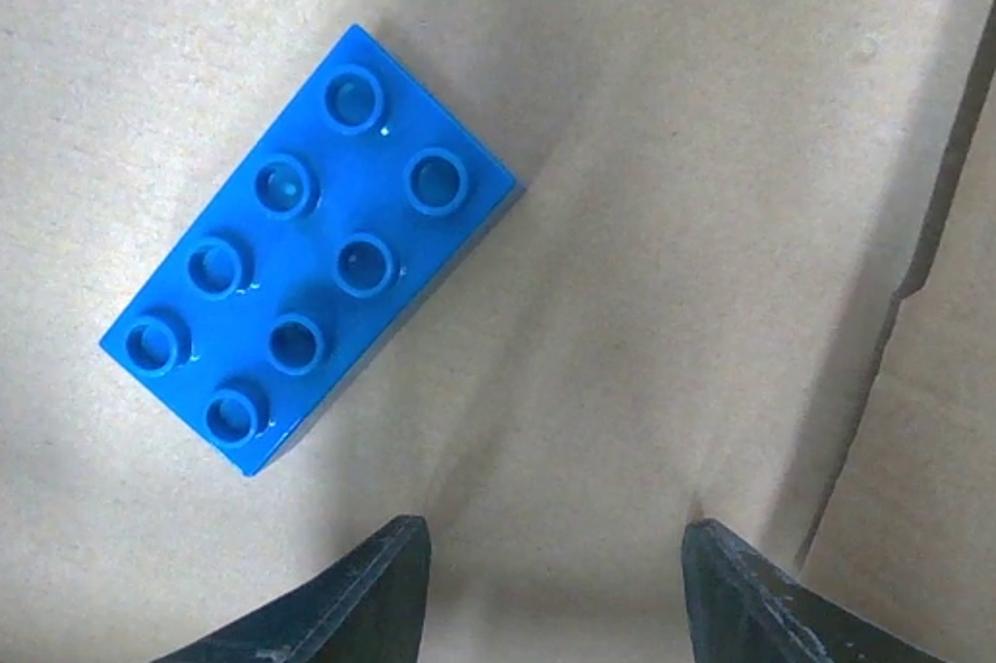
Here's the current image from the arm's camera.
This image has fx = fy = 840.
1. Does the small blue brick fit in 6 centimeters of space side to side?
Yes.
2. Estimate depth: the small blue brick. Use cm. No need to be exact. Number only.
13
3. Longest visible extent of the small blue brick (cm)? No need to be exact. Number only.
6
